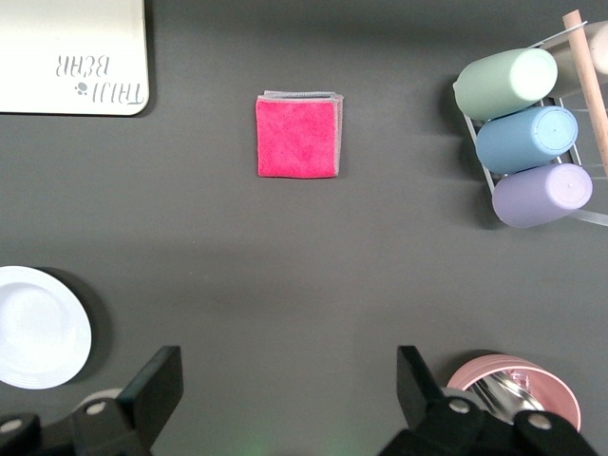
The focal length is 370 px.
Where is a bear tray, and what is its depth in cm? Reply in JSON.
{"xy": [71, 57], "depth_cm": 54.8}
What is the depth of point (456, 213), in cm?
56.9
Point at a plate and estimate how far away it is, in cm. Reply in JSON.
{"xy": [38, 328], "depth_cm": 63.3}
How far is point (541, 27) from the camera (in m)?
0.510
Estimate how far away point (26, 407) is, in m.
0.682
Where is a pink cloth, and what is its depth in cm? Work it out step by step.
Pixel: (296, 136)
Edge pixels: (298, 178), (299, 92)
Span in the image = √((299 - 298)² + (178 - 92)²) = 86 px
Physical span ≈ 12.4 cm
Distance from the camera = focal length × physical span / span in the image = 370 × 12.4 / 86 = 53.3 cm
